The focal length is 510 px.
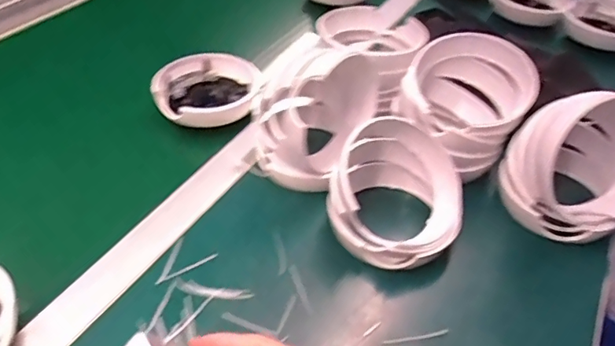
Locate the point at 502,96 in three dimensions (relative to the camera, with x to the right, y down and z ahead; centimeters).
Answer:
(20.8, -8.2, 54.3)

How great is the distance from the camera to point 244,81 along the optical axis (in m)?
0.611

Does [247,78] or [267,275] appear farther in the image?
[247,78]

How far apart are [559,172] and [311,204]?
10.94 inches

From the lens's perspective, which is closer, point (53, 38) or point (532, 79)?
point (532, 79)

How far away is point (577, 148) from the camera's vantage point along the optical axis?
535 millimetres

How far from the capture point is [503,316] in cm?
42.7

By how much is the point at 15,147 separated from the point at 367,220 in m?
0.482

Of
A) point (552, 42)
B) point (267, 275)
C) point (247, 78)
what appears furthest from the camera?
point (552, 42)

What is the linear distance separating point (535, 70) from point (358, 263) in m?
0.255

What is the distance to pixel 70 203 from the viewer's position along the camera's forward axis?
0.693m

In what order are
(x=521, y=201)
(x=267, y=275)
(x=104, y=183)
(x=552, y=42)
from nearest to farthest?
(x=267, y=275) → (x=521, y=201) → (x=104, y=183) → (x=552, y=42)

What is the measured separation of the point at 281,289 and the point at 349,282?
6.2 centimetres

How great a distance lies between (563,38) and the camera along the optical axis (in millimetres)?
767

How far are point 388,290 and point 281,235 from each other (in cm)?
10.7

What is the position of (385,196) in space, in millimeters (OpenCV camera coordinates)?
(82, 24, 531)

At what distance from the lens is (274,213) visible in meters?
0.489

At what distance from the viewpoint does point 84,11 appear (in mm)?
702

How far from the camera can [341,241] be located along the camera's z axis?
451mm

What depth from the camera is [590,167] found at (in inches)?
20.42

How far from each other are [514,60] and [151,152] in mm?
455

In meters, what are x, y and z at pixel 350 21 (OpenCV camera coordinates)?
(0.053, -0.188, 0.630)

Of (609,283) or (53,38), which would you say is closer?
(609,283)
